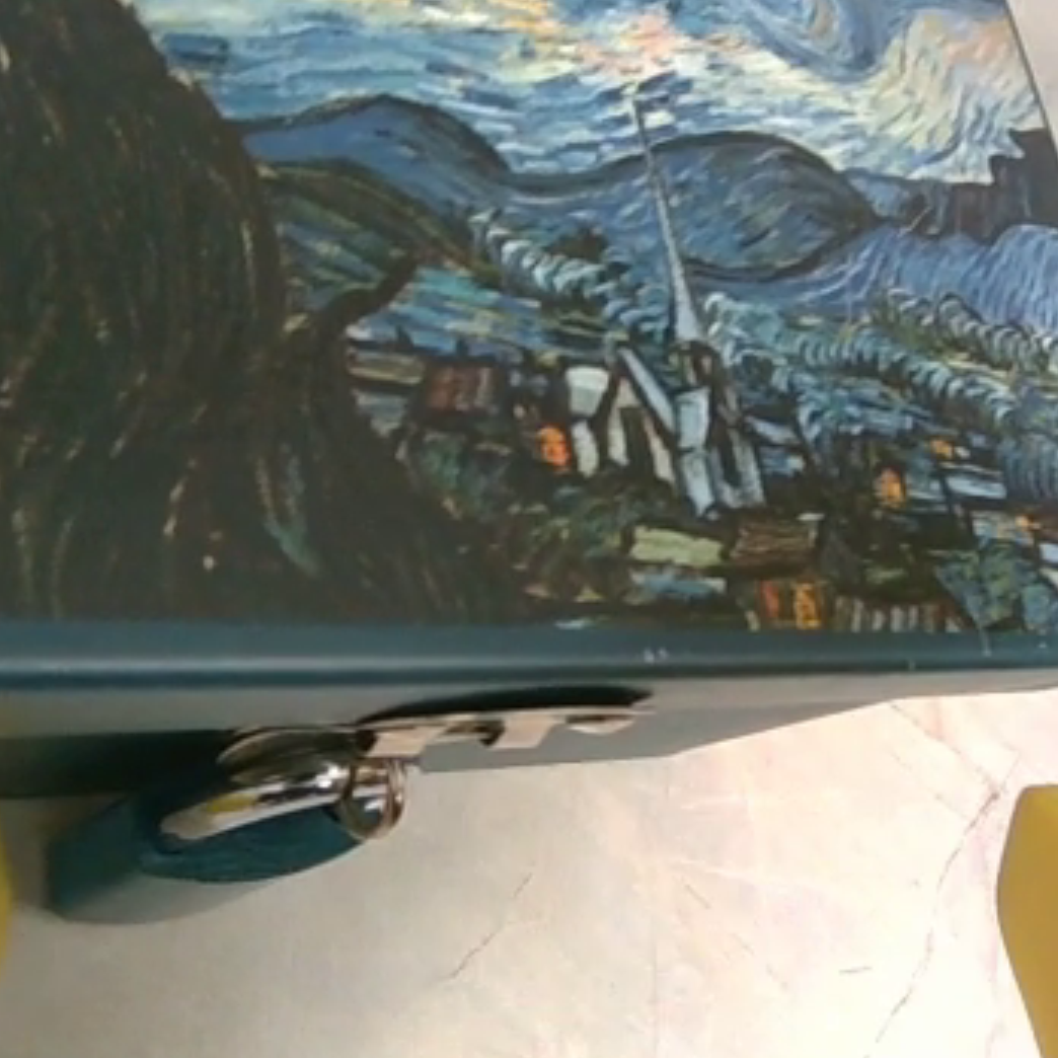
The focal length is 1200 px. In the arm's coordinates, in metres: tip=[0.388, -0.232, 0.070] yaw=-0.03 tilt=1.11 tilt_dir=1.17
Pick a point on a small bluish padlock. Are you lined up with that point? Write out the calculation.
Small bluish padlock: at (162, 849)
Going straight down, the gripper lands at: (227, 921)
Gap right in the image ≈ -0.016 m
Gap up in the image ≈ 0.003 m
Image right, in the arm's axes = (cos(yaw), sin(yaw)) = (cos(-0.03), sin(-0.03)) = (1.000, -0.030)
Image up, in the arm's axes = (-sin(yaw), cos(yaw)) = (0.030, 1.000)
Move = gap right × image right + gap up × image up = -0.016 × (1.000, -0.030) + 0.003 × (0.030, 1.000) = (-0.016, 0.003) m
Target = tip + move = (0.388, -0.232) + (-0.016, 0.003) = (0.372, -0.229) m
Length of the move = √((-0.016)² + 0.003²) = 0.016 m
Lined up (within 0.02 m)? 0.016 < 0.02, so yes
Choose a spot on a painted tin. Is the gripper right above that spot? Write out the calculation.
Painted tin: at (451, 126)
Going straight down, the gripper lands at: (227, 921)
Gap right in the image ≈ -0.023 m, ignoring height (the point only appears right of the landing spot because of the viewpoint)
Gap up in the image ≈ 0.043 m
Image right, in the arm's axes = (cos(yaw), sin(yaw)) = (cos(-0.03), sin(-0.03)) = (1.000, -0.030)
Image up, in the arm's axes = (-sin(yaw), cos(yaw)) = (0.030, 1.000)
Move = gap right × image right + gap up × image up = -0.023 × (1.000, -0.030) + 0.043 × (0.030, 1.000) = (-0.022, 0.044) m
Target = tip + move = (0.388, -0.232) + (-0.022, 0.044) = (0.366, -0.188) m
Length of the move = √((-0.022)² + 0.044²) = 0.049 m
Lined up (within 0.02 m)? 0.049 ≥ 0.02, so no
